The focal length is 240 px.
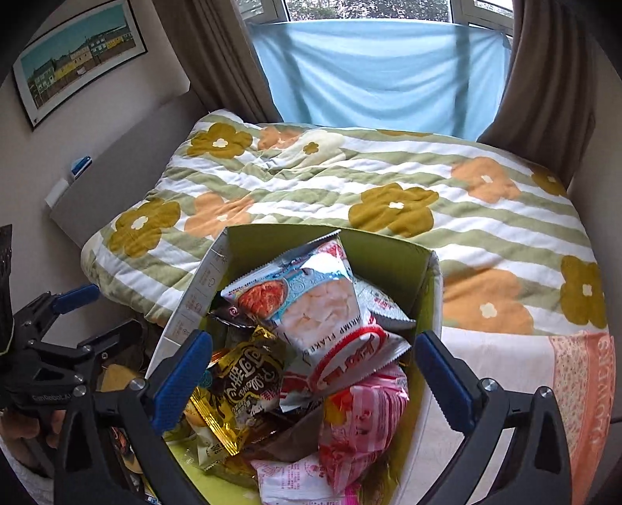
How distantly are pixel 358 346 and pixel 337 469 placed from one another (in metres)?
0.106

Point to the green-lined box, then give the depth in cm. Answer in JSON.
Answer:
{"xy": [385, 248], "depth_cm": 24.0}

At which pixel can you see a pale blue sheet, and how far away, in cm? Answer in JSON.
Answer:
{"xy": [374, 72], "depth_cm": 94.6}

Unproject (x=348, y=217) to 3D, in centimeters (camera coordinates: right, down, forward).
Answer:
(10.8, -10.1, 68.1)

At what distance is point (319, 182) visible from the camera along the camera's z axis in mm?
816

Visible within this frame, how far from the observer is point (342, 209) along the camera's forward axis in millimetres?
711

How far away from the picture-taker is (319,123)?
1.298 meters

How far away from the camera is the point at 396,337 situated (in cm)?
18.1

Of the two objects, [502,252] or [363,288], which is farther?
[502,252]

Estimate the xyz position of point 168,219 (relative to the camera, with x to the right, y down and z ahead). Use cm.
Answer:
(-49.8, -12.1, 73.3)

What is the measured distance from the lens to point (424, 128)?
1090 mm

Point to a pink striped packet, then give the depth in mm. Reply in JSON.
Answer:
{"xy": [361, 420], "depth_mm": 128}

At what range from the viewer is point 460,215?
0.610 m

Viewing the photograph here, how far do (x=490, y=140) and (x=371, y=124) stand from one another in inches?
26.09

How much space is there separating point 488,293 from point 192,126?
4.798ft

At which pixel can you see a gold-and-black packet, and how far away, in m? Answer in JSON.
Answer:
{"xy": [240, 380], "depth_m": 0.175}

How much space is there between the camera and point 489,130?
780 millimetres

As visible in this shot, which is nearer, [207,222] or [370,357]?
[370,357]

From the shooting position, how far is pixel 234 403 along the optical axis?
0.554 ft

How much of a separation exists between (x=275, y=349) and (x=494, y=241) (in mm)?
646

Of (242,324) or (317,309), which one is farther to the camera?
(242,324)
